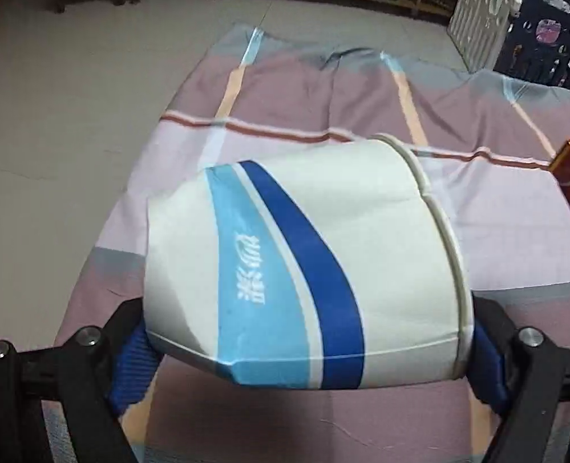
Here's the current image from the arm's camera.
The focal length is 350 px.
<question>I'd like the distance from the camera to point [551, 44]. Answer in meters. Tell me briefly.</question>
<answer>The estimated depth of point [551, 44] from the camera is 0.988 meters.</answer>
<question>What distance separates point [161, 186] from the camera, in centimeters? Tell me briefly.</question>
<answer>From the viewpoint of this photo, point [161, 186] is 27.3 centimeters away.</answer>
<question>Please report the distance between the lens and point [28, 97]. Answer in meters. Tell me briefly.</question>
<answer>Point [28, 97] appears at a camera distance of 1.146 meters.</answer>
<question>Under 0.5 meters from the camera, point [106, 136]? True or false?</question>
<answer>False.</answer>
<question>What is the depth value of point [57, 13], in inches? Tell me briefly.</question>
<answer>Along the camera's viewing axis, point [57, 13] is 66.2 inches out.</answer>
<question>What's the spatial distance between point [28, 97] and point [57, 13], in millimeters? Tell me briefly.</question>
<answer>The actual distance between point [28, 97] and point [57, 13] is close to 1130 millimeters.</answer>
